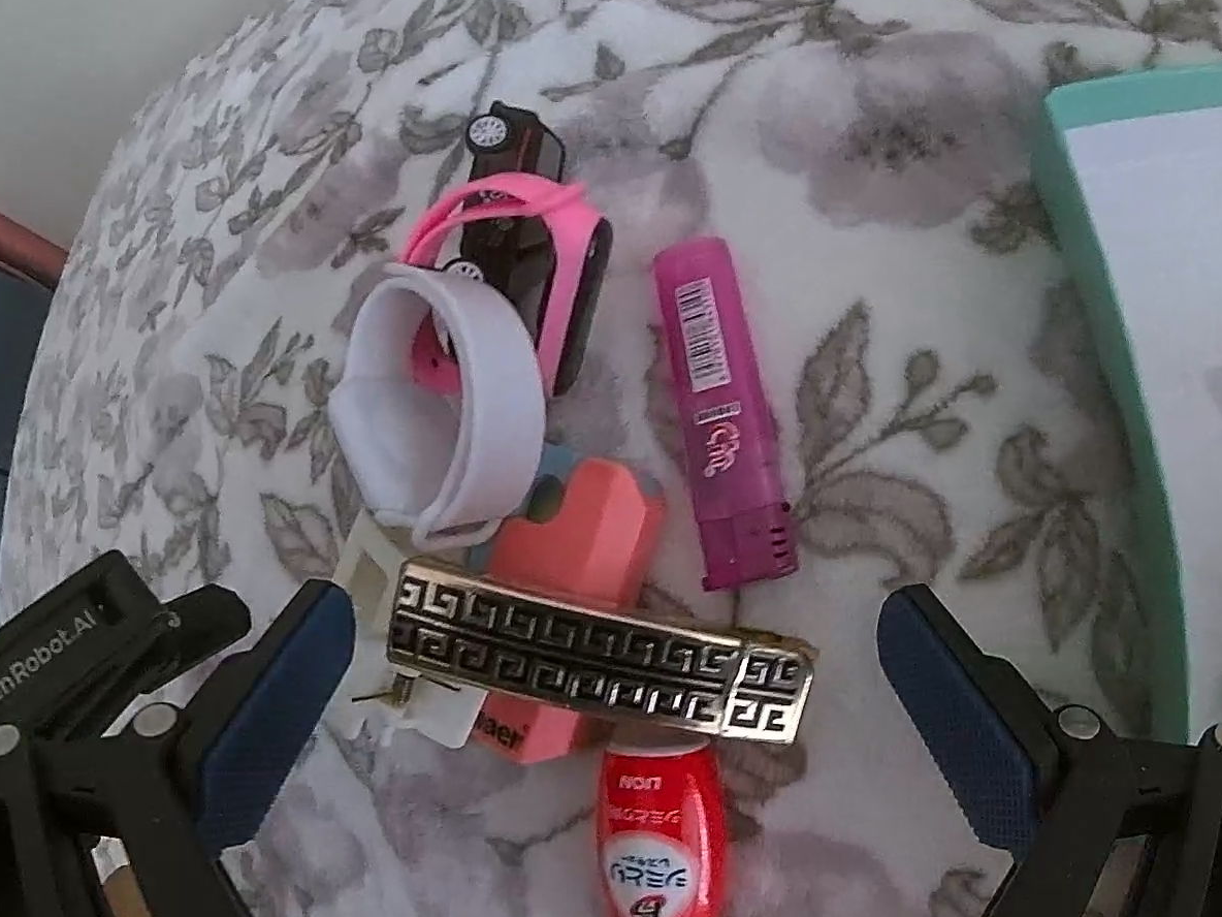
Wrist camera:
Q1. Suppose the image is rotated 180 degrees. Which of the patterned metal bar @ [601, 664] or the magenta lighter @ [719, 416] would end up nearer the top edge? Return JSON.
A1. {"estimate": "the patterned metal bar"}

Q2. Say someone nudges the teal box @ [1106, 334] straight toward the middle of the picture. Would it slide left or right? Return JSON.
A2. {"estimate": "left"}

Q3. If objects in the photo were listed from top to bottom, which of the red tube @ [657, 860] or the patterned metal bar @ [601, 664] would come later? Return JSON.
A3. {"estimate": "the red tube"}

